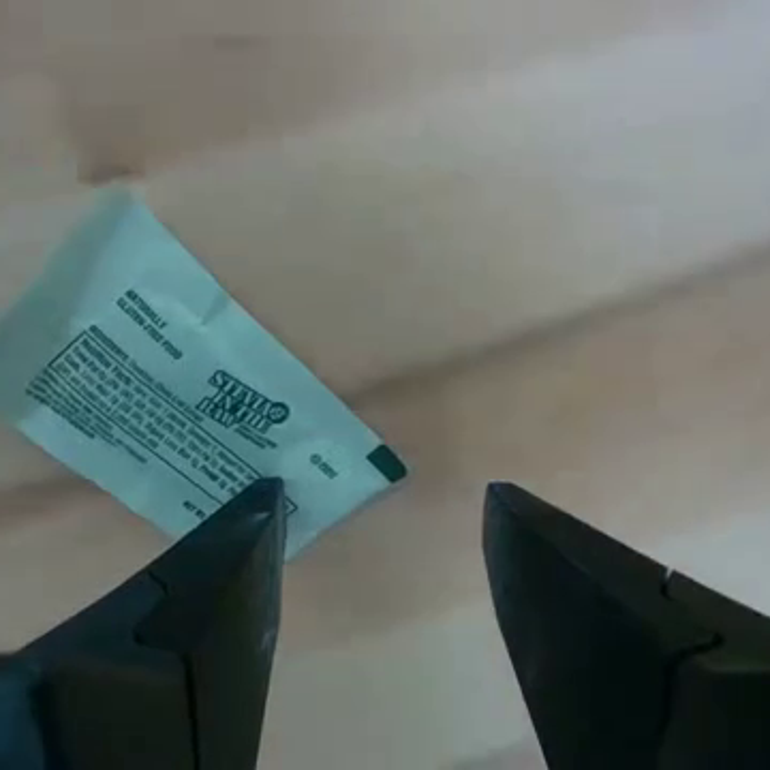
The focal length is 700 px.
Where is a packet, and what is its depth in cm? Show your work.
Position in the image: (129, 366)
Edge pixels: (28, 290), (323, 527)
Span in pixels = sqrt((323 - 28)**2 + (527 - 290)**2) = 378 px
Actual span ~ 5.5 cm
Depth = focal length * actual span / span in pixels = 700 * 5.5 / 378 = 10.2 cm
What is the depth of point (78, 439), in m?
0.096
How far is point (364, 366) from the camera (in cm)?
9.9
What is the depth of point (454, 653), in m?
0.129
